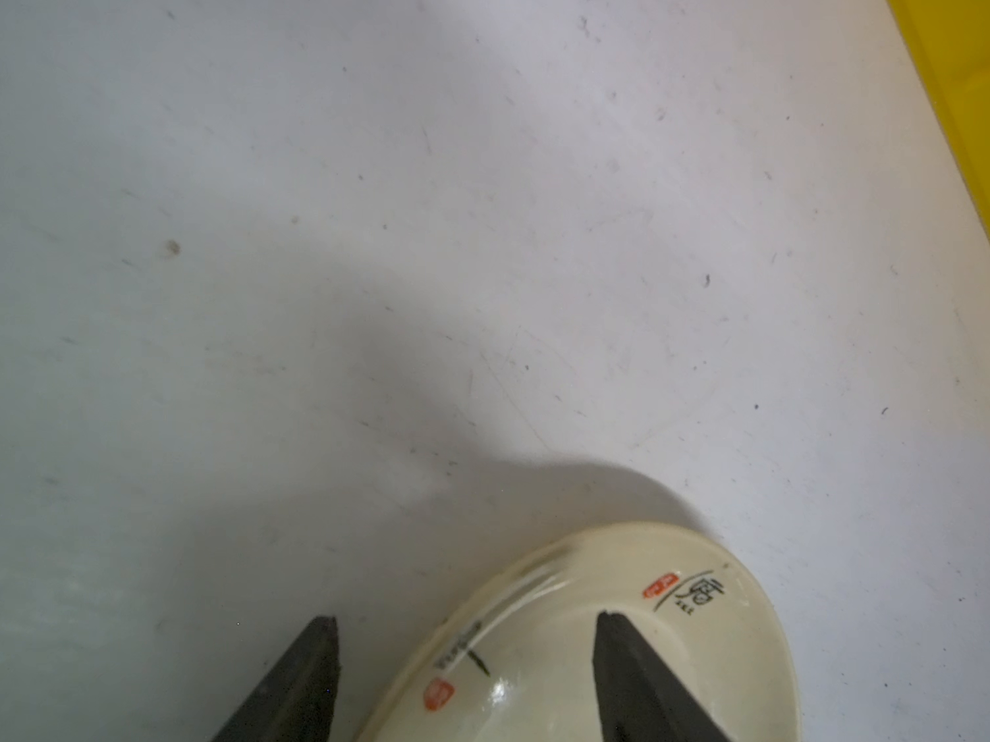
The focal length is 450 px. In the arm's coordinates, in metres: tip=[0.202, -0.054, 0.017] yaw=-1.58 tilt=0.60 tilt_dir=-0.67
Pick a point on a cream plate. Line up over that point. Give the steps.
Cream plate: at (530, 689)
Where the gripper would land: (449, 621)
Gap right in the picture ~ 0.020 m
Gap up in the picture ~ -0.019 m
Picture right, in the arm's axes = (cos(yaw), sin(yaw)) = (cos(-1.58), sin(-1.58)) = (-0.009, -1.000)
Picture up, in the arm's axes = (-sin(yaw), cos(yaw)) = (1.000, -0.009)
Move = gap right * picture right + gap up * picture up = 0.020 * (-0.009, -1.000) + (-0.019) * (1.000, -0.009) = (-0.019, -0.020) m
New position = tip + move = (0.202, -0.054) + (-0.019, -0.020) = (0.183, -0.074) m
Length of the move = sqrt((-0.019)**2 + (-0.020)**2) = 0.028 m
Already lined up (within 0.02 m)? 0.028 >= 0.02, so no
